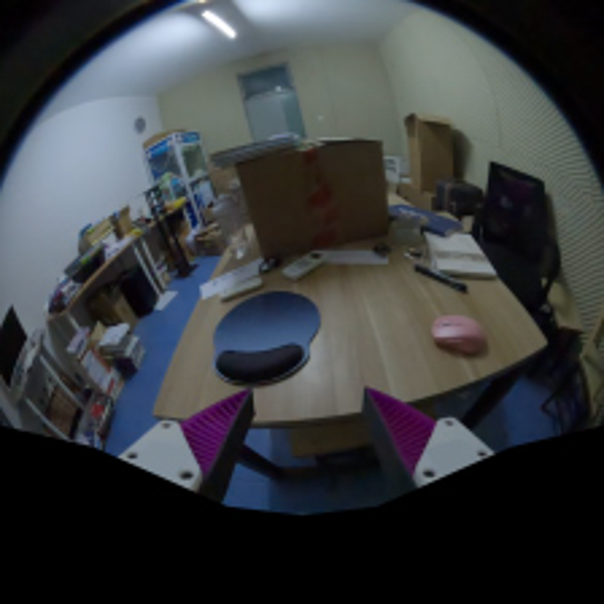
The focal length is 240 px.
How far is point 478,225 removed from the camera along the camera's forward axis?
1.076 m

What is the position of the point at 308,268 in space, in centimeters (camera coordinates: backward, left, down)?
(-60.8, -1.6, -8.6)

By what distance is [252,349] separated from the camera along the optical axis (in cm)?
43.3

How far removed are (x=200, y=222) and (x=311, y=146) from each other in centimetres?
318.6

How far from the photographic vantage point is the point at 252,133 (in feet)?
9.999

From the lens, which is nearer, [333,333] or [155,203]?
[333,333]

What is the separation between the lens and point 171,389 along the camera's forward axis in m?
0.388

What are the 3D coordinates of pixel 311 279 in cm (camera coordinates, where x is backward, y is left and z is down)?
(-59.1, -2.3, -5.6)

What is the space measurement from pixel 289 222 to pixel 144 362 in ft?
5.349

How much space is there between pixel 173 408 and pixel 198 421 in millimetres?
336

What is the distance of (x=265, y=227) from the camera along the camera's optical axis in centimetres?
64.7

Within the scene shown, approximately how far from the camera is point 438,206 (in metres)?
1.704

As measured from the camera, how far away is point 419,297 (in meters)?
0.453

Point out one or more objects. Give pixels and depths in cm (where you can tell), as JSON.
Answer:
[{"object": "large cardboard box", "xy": [311, 192], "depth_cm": 60.1}, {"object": "wooden table", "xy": [365, 338], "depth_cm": 40.5}, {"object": "pink mouse", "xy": [459, 335], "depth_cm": 31.9}, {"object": "dark office chair", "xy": [519, 217]}]

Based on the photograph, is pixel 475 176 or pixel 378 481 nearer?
pixel 378 481

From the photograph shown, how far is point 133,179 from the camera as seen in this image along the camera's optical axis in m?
2.331

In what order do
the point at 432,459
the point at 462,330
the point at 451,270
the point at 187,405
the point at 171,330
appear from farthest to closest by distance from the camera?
the point at 171,330 → the point at 451,270 → the point at 187,405 → the point at 462,330 → the point at 432,459

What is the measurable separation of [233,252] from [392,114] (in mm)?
3729
